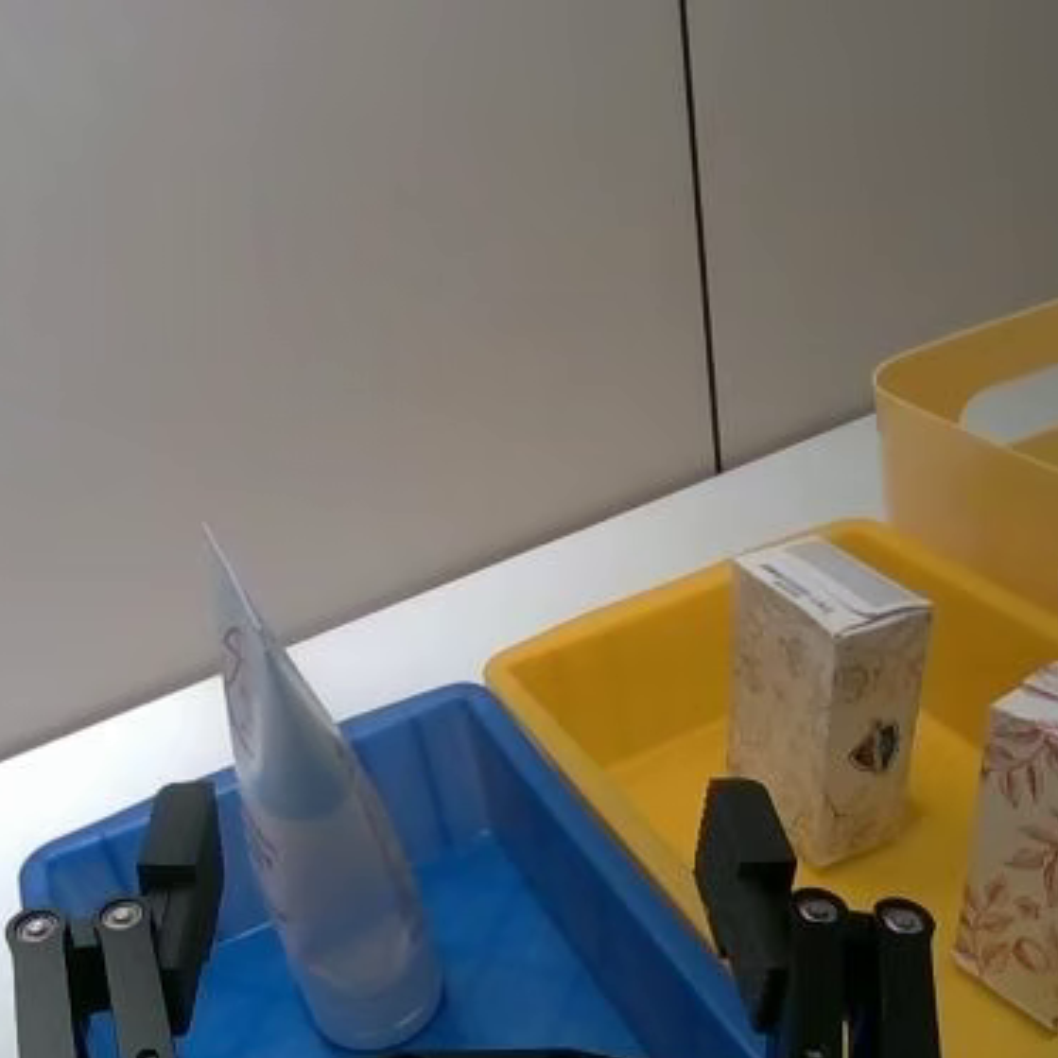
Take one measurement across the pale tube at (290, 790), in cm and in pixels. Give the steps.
Actual size ≈ 3.4 cm
Opposite edges: (244, 807), (361, 765)
Size in the image = √((361 − 244)² + (807 − 765)²) = 124 px
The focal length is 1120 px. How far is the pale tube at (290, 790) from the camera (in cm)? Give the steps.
Distance from the camera = focal length × actual size ÷ size in the image = 1120 × 3.4 ÷ 124 = 30.7 cm
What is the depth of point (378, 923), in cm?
32.8
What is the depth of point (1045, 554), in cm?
38.2
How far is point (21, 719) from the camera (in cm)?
56.0
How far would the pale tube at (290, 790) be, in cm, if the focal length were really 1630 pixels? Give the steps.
Distance from the camera = focal length × actual size ÷ size in the image = 1630 × 3.4 ÷ 124 = 44.7 cm
